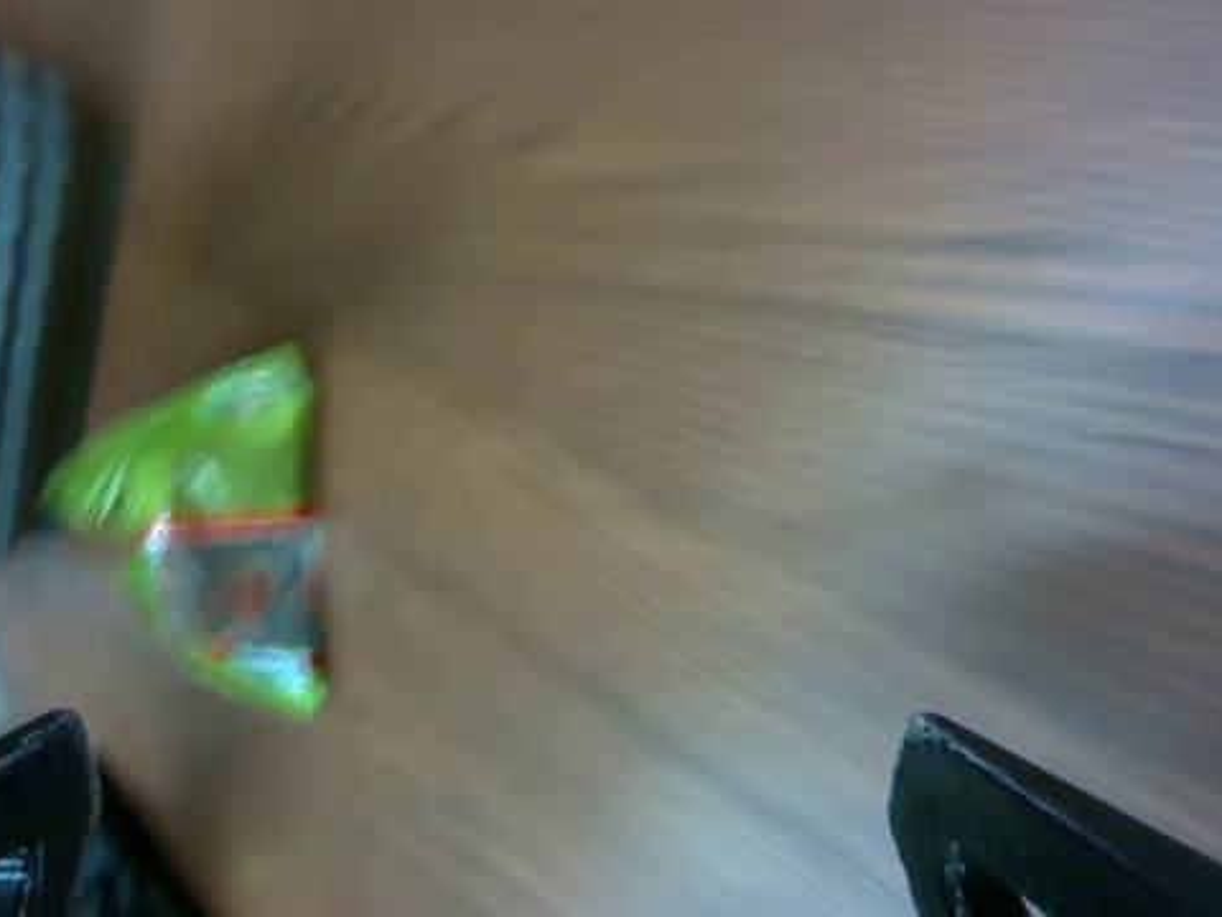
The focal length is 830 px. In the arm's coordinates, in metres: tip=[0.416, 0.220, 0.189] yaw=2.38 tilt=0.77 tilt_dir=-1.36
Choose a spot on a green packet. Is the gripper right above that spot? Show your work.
Green packet: pixel (225, 533)
Going straight down, the gripper lands at: (899, 560)
Offset right in the picture ≈ -0.295 m
Offset up in the picture ≈ -0.012 m (as if seen from straight overhead; perspective puts the point's pixel above the landing spot)
Picture right, in the arm's axes = (cos(yaw), sin(yaw)) = (cos(2.38), sin(2.38)) = (-0.724, 0.690)
Picture up, in the arm's axes = (-sin(yaw), cos(yaw)) = (-0.690, -0.724)
Move = offset right × picture right + offset up × picture up = -0.295 × (-0.724, 0.690) + (-0.012) × (-0.690, -0.724) = (0.222, -0.195) m
New position = tip + move = (0.416, 0.220) + (0.222, -0.195) = (0.638, 0.025) m
Distance to move = √(0.222² + (-0.195)²) = 0.295 m
Lined up (within 0.02 m)? 0.295 ≥ 0.02, so no
